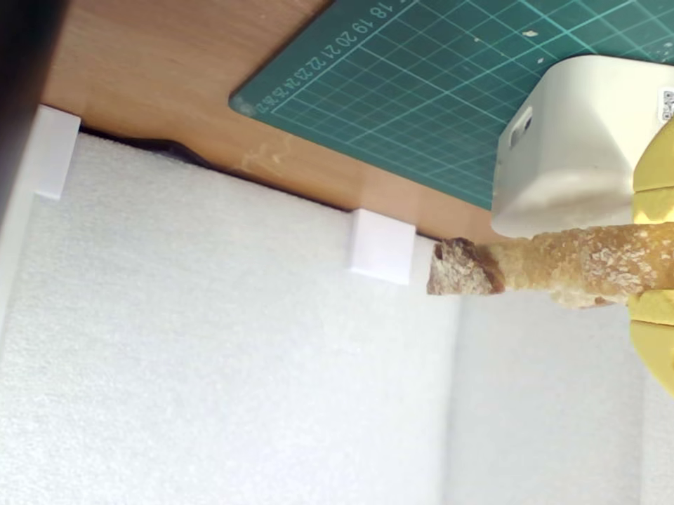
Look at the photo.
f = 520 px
Question: Please report the distance between the lens and the spot at pixel (512, 377). Give it in centimetres.
Answer: Roughly 54.1 centimeters

Question: Am I right that the spot at pixel (671, 45) is closer to the camera than the spot at pixel (299, 477), or not? True or false?
Answer: True

Question: How much distance separates the camera from the spot at pixel (324, 354) in centimetres?
Answer: Roughly 50.9 centimeters

Question: The spot at pixel (206, 91) vs the spot at pixel (391, 339), which is nearer the lens?
Answer: The spot at pixel (206, 91)

Question: what is distance of the spot at pixel (585, 476) to the camera
Give it in centimetres.
Answer: Roughly 45.3 centimeters

Question: Estimate the distance that separates the spot at pixel (512, 377) and the spot at pixel (585, 476). Give it in centimetres.
Answer: Roughly 11.5 centimeters

